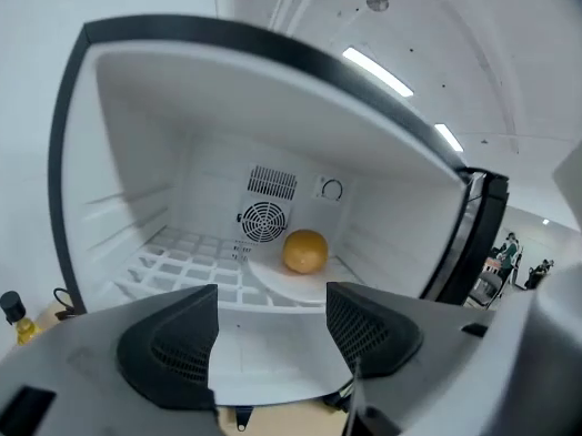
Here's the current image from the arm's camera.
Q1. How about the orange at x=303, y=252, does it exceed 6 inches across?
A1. No.

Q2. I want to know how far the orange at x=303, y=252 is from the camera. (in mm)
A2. Close to 224 millimeters.

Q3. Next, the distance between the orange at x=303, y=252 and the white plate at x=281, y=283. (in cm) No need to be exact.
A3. approx 5 centimeters

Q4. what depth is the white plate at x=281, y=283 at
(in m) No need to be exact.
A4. Maybe 0.21 meters.

